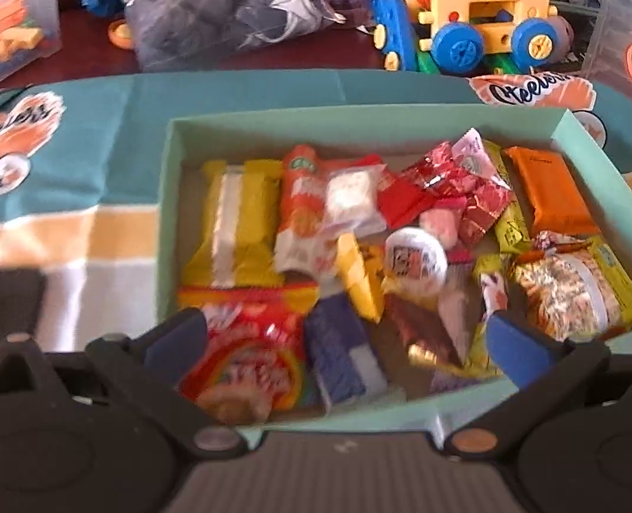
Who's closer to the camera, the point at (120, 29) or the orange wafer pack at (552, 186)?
orange wafer pack at (552, 186)
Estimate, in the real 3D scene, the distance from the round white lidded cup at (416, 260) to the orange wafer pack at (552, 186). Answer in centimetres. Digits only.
16.8
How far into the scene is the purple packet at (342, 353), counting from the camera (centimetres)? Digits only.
26.1
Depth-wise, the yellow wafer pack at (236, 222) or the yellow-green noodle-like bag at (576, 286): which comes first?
yellow-green noodle-like bag
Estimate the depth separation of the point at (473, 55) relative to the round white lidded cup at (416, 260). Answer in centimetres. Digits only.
20.2
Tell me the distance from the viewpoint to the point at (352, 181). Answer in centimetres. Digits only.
32.2
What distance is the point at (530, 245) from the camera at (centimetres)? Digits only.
31.1
